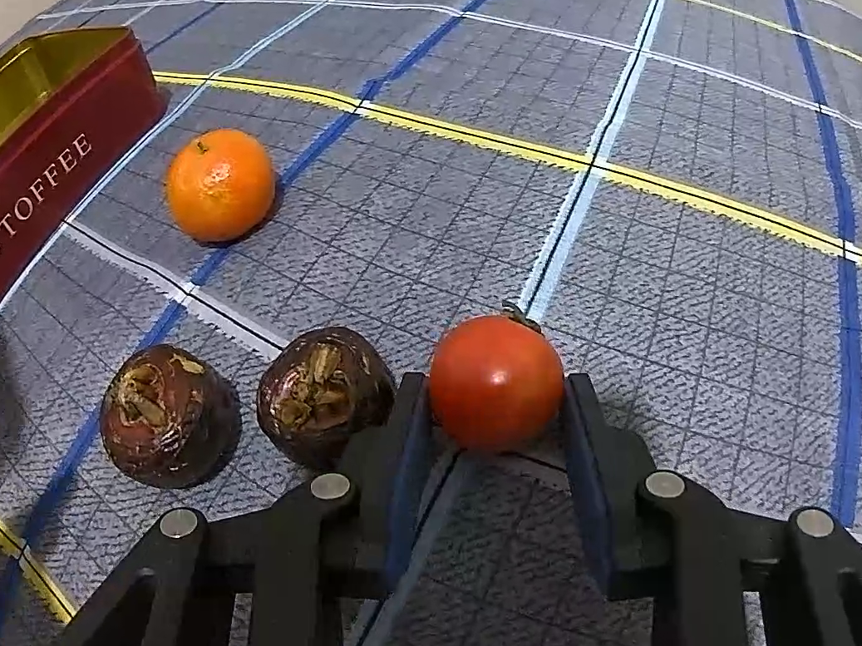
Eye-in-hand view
What's the actual width across the red tomato @ column 495, row 377?
[1] 0.051 metres
[2] 0.088 metres
[3] 0.029 metres
[4] 0.017 metres
Answer: 3
I'd like the distance from the camera to the orange @ column 222, row 179.
[1] 0.522 metres
[2] 0.277 metres
[3] 0.147 metres
Answer: 3
The red tomato @ column 495, row 377 is how far from the brown wrinkled fruit @ column 328, row 385?
[1] 0.023 metres
[2] 0.013 metres
[3] 0.008 metres
[4] 0.039 metres
Answer: 4
